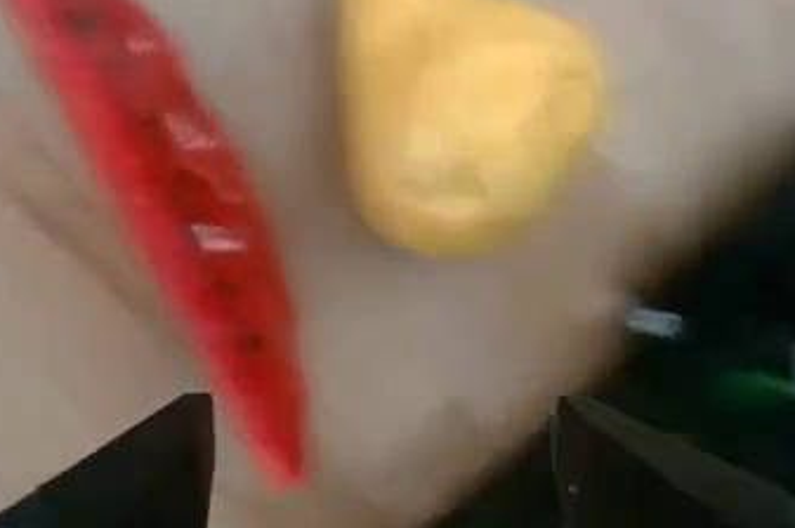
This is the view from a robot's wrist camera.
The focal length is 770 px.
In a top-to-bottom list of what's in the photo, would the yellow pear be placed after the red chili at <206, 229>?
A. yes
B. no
B. no
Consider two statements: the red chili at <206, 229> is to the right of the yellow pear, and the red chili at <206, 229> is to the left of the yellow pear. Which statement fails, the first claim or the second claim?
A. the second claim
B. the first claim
B. the first claim
